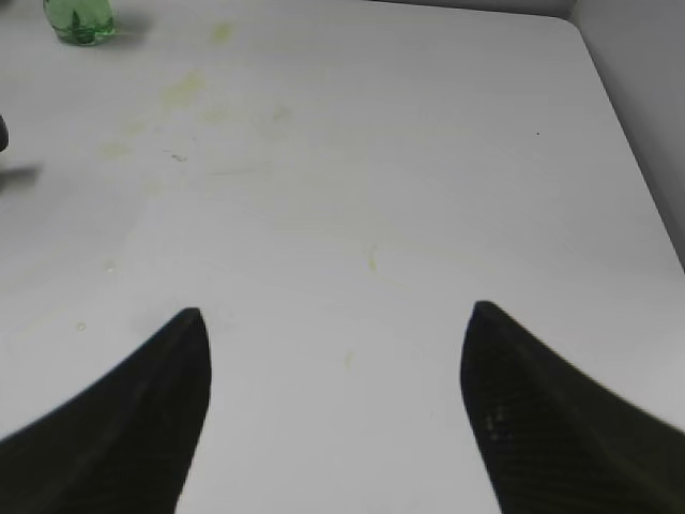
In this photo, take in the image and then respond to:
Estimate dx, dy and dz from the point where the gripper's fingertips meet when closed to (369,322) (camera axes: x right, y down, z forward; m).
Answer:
(0.018, 0.033, 0.239)

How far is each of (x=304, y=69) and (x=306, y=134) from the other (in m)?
0.10

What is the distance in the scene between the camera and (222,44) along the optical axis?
54.7 cm

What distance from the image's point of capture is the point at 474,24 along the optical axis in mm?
608

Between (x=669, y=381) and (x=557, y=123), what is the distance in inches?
10.15

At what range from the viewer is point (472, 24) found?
1.994ft

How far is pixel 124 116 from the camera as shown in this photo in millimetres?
468

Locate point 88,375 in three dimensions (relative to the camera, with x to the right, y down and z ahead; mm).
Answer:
(-157, 84, 323)

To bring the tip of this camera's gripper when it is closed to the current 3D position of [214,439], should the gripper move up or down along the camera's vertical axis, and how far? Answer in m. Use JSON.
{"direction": "down", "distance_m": 0.092}

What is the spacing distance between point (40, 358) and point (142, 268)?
8.3 centimetres

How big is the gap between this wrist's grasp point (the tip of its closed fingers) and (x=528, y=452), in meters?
0.05

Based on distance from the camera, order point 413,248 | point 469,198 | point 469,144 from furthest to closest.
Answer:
point 469,144, point 469,198, point 413,248

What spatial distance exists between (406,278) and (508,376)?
289 millimetres

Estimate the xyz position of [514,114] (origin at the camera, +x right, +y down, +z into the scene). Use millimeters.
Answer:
(164, -120, 512)

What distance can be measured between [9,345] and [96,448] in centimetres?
32.0

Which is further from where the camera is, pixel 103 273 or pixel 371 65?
pixel 371 65

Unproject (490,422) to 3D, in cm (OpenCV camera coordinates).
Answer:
(2.9, 3.7, 10.5)

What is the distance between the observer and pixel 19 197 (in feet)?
1.32

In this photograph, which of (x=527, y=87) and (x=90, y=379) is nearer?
(x=90, y=379)

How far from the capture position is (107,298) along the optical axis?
1.170 feet

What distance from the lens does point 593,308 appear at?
381mm

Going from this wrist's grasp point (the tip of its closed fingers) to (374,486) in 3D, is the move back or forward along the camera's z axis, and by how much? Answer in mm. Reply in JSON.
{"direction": "forward", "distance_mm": 176}

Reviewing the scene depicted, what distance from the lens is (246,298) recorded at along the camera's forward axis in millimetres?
365

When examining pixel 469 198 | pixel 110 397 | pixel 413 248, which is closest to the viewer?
pixel 110 397

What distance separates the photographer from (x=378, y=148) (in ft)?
1.54

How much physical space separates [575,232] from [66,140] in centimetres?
42.6

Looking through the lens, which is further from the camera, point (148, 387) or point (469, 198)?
point (469, 198)
